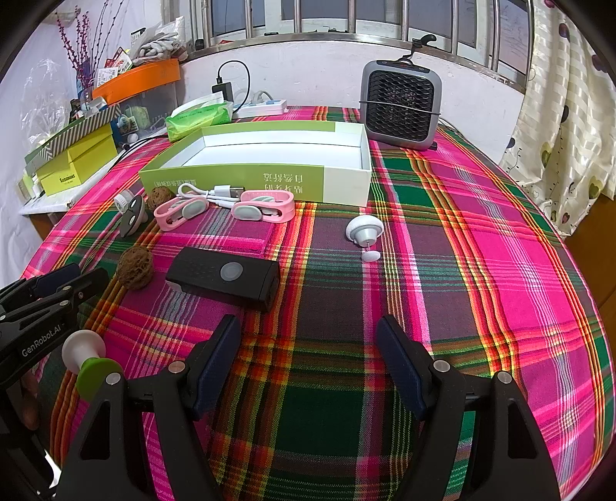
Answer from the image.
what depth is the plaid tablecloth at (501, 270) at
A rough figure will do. About 14 centimeters.
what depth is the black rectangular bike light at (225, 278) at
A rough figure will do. About 12 centimeters.
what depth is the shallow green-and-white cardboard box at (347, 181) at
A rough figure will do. About 18 centimeters.
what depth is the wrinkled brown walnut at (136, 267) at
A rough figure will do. About 13 centimeters.
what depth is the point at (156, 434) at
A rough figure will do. About 8 centimeters.
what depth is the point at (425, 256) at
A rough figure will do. About 16 centimeters.
